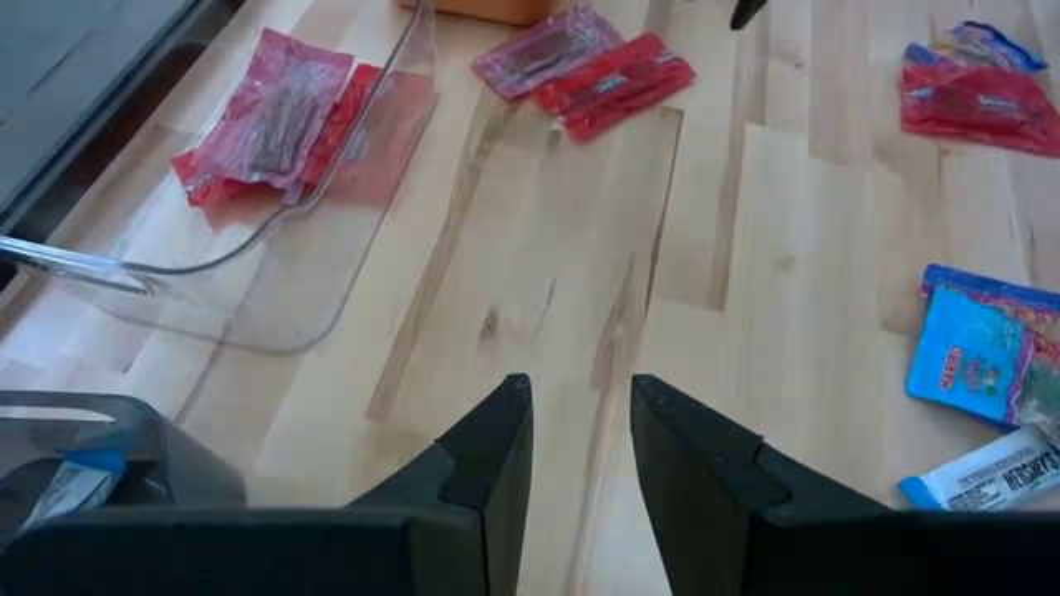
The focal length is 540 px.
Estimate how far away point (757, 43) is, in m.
0.414
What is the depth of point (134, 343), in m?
0.292
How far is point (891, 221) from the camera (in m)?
0.339
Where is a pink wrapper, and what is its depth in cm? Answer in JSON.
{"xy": [255, 148], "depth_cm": 32.7}
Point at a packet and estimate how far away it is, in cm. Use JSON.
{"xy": [631, 76], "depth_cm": 38.7}
